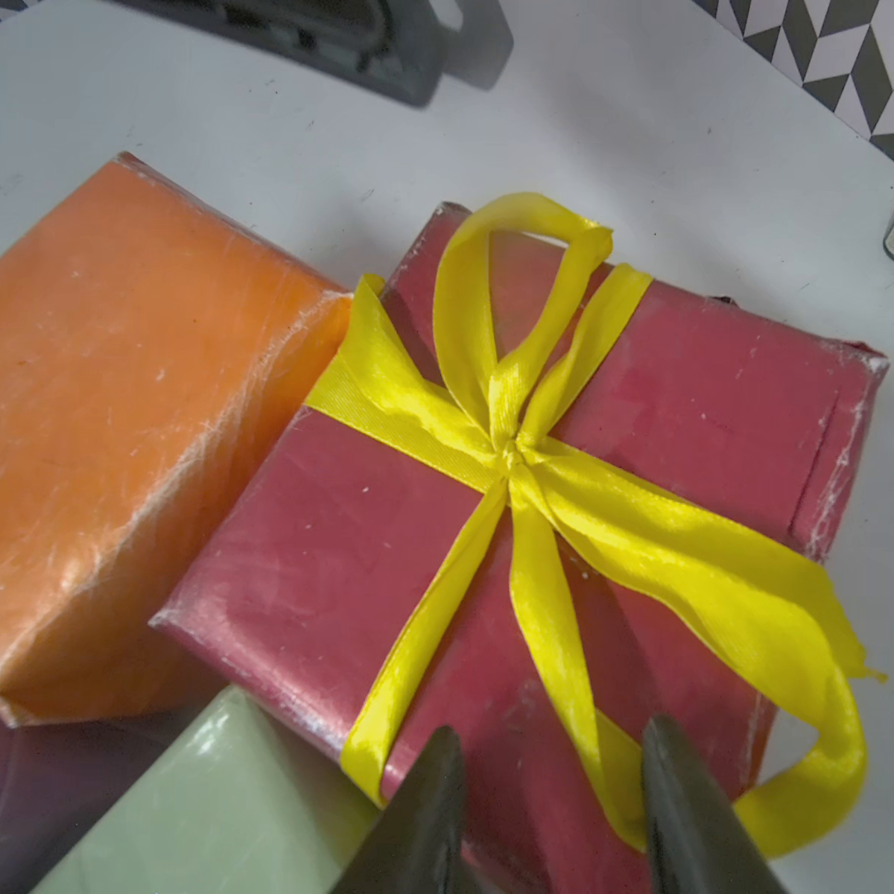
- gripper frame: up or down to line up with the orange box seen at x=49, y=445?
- Up.
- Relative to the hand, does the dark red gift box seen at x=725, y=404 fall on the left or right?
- Right.
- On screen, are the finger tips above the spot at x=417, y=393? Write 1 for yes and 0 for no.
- 0.
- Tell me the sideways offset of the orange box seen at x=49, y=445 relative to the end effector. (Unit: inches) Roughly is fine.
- Left 5 inches.
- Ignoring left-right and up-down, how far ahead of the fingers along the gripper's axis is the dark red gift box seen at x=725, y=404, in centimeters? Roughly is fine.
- About 5 centimeters.
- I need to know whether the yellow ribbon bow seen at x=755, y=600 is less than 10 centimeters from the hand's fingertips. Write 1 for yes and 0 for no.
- 1
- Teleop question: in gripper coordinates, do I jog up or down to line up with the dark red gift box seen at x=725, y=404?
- Up.
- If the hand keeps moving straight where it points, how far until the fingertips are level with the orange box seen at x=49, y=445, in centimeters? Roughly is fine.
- About 7 centimeters.
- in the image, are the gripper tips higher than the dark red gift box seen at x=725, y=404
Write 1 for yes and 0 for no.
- 0.
